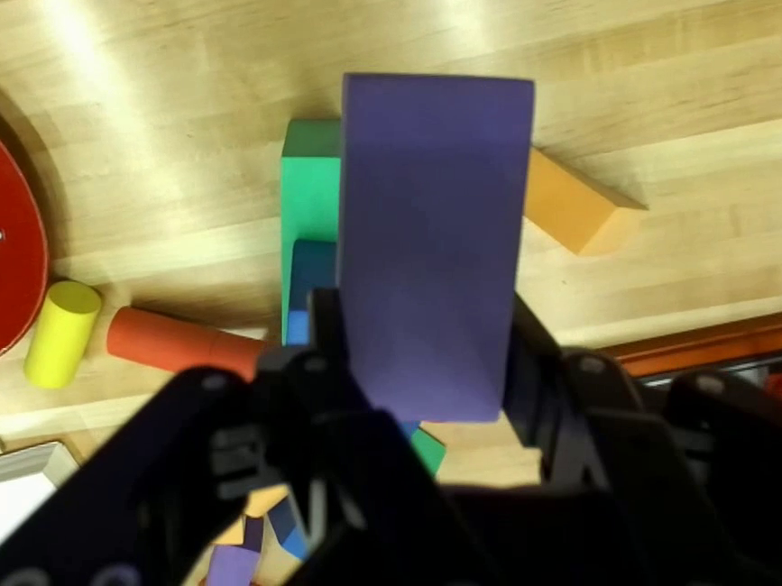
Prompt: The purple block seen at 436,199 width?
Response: 3.7 cm

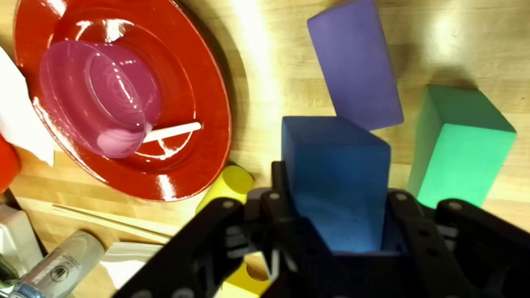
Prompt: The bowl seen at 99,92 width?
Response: 12.4 cm

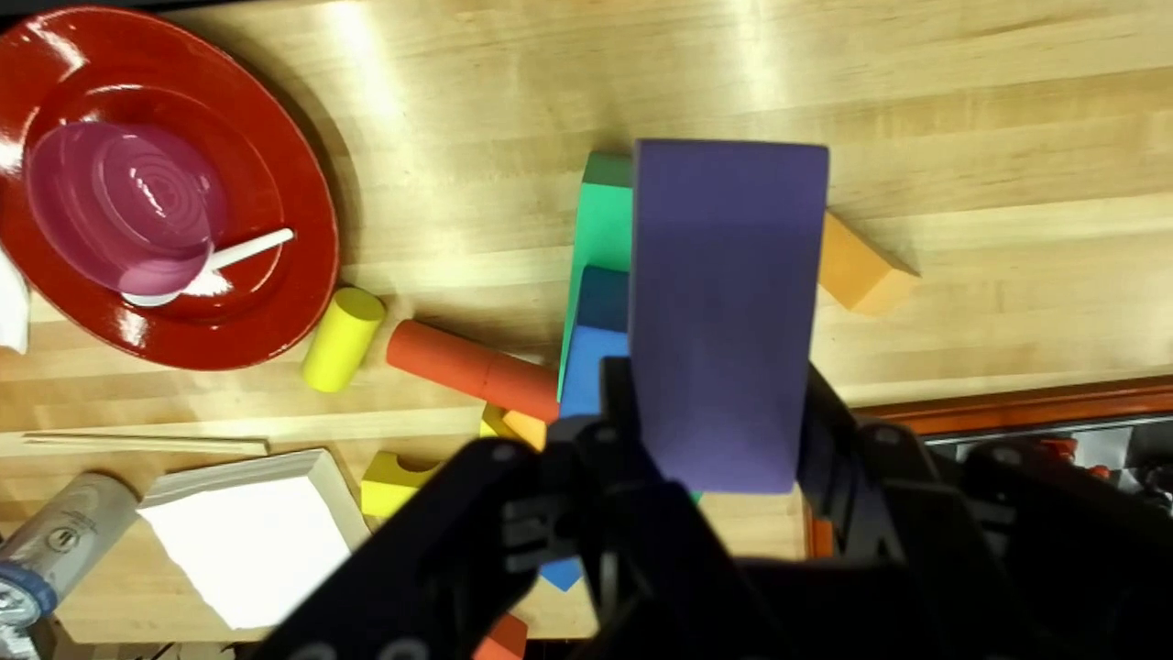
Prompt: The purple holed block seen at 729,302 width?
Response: 3.8 cm

